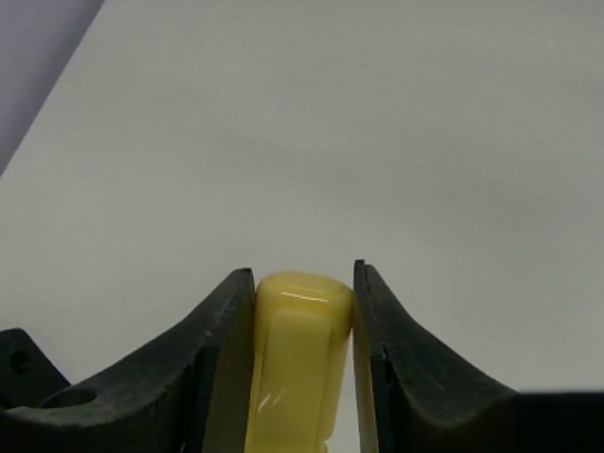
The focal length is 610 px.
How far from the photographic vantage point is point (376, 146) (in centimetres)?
42.6

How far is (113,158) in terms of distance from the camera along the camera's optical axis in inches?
22.16

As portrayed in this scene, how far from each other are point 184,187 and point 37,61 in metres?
0.290

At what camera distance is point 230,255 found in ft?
1.478

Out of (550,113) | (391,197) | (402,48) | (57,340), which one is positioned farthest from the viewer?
(57,340)

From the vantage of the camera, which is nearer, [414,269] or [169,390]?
[169,390]

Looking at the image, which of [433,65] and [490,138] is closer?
[490,138]

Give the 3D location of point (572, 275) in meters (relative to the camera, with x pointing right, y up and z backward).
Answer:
(0.148, -0.027, -0.328)

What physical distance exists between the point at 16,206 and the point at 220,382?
1.904ft

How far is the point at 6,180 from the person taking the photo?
0.636 meters

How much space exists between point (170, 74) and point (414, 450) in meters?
0.565

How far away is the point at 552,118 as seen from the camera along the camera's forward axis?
368 millimetres

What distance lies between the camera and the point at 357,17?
48.4 centimetres

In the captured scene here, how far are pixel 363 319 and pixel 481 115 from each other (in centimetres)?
31.6

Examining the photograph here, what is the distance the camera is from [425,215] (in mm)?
386

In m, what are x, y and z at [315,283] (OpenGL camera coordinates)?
(0.003, -0.013, -0.146)

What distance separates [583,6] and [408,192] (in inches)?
6.61

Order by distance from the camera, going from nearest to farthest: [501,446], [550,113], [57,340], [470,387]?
[501,446] < [470,387] < [550,113] < [57,340]

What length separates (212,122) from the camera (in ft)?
1.699

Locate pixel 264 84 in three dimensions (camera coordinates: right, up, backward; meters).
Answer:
(-0.030, 0.118, -0.504)

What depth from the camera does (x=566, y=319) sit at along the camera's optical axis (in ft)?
1.053

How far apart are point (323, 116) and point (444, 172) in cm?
11.3

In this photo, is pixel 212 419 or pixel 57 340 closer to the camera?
pixel 212 419
